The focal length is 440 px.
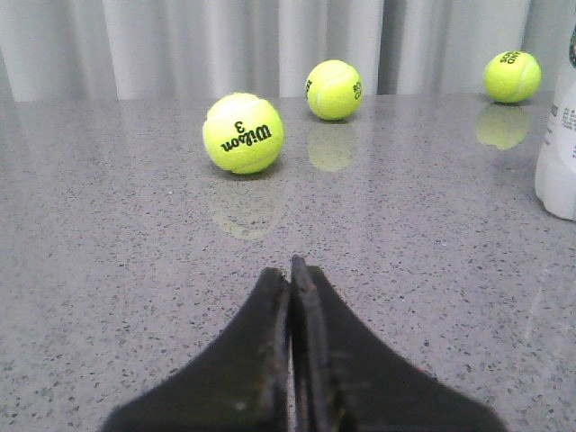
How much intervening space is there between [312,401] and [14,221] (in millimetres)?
304

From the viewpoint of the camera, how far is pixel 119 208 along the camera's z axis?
328 mm

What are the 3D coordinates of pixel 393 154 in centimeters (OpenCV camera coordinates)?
(10.0, -4.0, 42.1)

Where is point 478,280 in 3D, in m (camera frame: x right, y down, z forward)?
(0.104, 0.046, 0.245)

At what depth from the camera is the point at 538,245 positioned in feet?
0.907

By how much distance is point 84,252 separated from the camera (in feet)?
0.904

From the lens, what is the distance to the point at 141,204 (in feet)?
1.095

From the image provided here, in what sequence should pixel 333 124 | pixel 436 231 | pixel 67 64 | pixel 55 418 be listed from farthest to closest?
pixel 67 64
pixel 333 124
pixel 436 231
pixel 55 418

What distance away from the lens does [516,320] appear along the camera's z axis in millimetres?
216

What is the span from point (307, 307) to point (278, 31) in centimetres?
57.2

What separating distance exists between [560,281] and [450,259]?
57mm

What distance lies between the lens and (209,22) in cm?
59.1

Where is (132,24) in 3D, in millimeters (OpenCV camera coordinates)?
(-209, -229, 595)

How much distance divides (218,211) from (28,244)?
0.402ft

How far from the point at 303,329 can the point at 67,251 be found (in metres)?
0.230

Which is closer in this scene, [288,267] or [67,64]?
[288,267]

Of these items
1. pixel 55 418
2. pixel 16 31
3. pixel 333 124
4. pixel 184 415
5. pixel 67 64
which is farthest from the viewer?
pixel 67 64

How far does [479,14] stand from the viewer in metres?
0.634

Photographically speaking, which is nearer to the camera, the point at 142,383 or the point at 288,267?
the point at 142,383

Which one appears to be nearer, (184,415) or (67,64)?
(184,415)

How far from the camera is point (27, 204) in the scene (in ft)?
1.102

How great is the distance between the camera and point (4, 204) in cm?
33.6

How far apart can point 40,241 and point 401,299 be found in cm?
22.8
